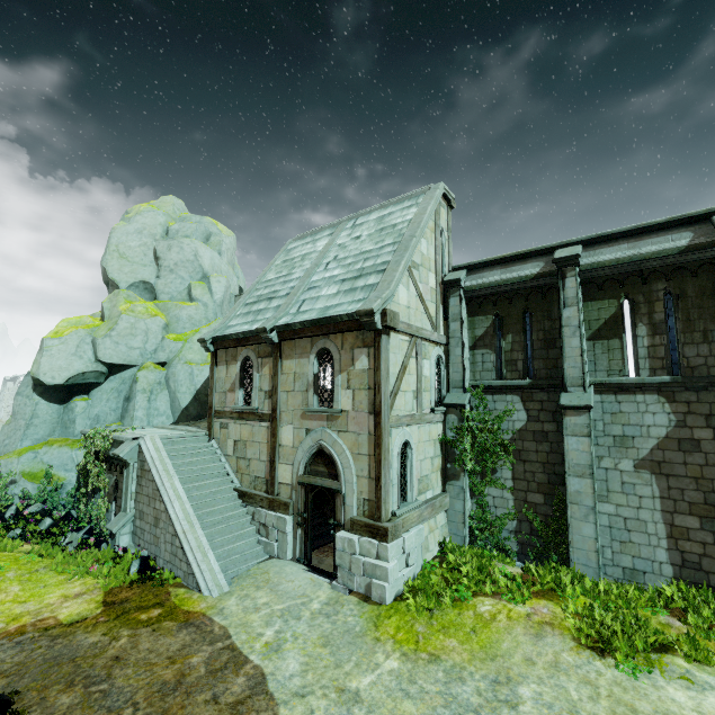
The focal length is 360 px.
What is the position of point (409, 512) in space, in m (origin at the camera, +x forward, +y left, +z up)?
(10.32, -1.48, -4.44)

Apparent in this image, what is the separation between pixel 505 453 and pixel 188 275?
20.7m

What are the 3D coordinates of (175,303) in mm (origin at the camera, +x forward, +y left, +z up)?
(21372, 10809, 3214)

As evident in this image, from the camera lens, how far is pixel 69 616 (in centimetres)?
867

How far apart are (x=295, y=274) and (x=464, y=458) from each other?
982 cm

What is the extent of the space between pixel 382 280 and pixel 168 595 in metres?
10.5

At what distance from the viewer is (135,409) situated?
709 inches

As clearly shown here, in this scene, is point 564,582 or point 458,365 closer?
point 564,582

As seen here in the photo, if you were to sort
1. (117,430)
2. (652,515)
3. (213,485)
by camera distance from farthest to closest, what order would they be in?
(117,430) → (213,485) → (652,515)

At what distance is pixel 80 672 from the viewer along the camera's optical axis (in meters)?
6.90

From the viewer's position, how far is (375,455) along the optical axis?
32.0 feet

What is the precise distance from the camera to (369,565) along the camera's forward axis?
9135 millimetres

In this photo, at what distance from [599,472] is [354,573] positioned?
297 inches

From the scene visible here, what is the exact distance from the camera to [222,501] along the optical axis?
12495 mm

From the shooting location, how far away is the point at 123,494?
12.6m

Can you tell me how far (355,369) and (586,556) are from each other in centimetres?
818

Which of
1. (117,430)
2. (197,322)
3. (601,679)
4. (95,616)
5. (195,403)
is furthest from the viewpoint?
(197,322)

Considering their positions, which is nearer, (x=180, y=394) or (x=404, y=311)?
(x=404, y=311)

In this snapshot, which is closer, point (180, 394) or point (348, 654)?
point (348, 654)

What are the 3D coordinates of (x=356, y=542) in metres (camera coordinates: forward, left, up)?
(9.48, 0.03, -4.85)

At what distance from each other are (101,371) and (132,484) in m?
8.87

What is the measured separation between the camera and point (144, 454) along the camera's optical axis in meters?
12.3

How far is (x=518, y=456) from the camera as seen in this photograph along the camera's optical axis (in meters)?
11.8
